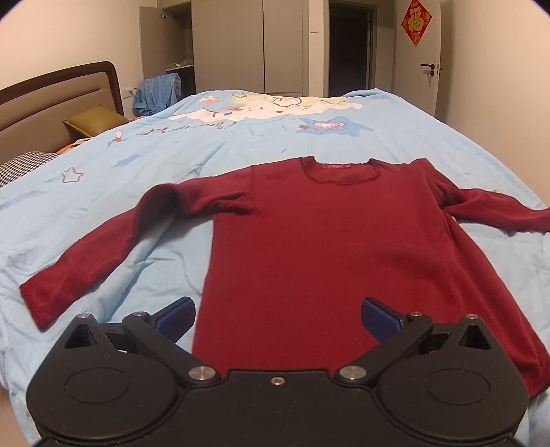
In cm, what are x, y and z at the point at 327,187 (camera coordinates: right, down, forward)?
(8.7, -9.6, 46.9)

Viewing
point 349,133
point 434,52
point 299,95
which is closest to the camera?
point 349,133

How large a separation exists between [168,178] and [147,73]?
278.4 cm

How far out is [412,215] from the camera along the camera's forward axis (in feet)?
1.23

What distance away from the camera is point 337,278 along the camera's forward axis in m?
0.29

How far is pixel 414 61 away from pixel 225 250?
2759 mm

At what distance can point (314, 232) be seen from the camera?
35.0cm

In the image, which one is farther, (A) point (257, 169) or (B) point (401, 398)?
(A) point (257, 169)

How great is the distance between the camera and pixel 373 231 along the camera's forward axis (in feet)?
1.14

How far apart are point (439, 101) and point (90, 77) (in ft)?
10.87

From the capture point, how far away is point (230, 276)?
295mm

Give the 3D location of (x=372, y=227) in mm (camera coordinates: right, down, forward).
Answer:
(132, -16, 354)

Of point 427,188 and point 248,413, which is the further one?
point 427,188

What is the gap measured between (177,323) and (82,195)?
58.6 centimetres

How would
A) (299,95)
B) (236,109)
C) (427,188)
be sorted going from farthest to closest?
1. (299,95)
2. (236,109)
3. (427,188)

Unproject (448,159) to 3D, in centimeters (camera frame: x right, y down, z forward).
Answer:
(48.9, -23.2, 60.9)

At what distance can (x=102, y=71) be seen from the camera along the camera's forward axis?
1.40 m

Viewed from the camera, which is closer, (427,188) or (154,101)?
(427,188)

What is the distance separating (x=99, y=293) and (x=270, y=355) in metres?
0.20

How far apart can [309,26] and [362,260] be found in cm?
298.4

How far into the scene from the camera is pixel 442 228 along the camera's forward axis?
1.124 ft

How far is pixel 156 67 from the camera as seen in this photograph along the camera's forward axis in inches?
92.11

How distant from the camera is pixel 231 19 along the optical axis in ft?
6.80
